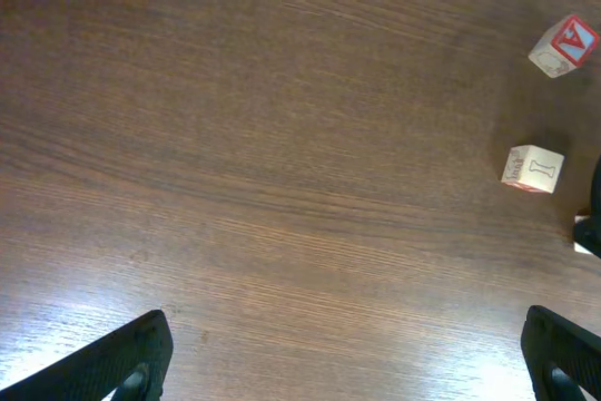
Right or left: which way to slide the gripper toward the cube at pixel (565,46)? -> Right.
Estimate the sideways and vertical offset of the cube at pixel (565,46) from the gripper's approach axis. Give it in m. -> Move 0.166 metres to the right and 0.058 metres up.
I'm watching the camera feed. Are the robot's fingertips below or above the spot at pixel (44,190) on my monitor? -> The robot's fingertips appear below the spot at pixel (44,190) in the photo.
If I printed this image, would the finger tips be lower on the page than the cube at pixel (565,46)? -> Yes.
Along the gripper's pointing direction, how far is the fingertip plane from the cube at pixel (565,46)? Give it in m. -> Something like 0.227 metres.
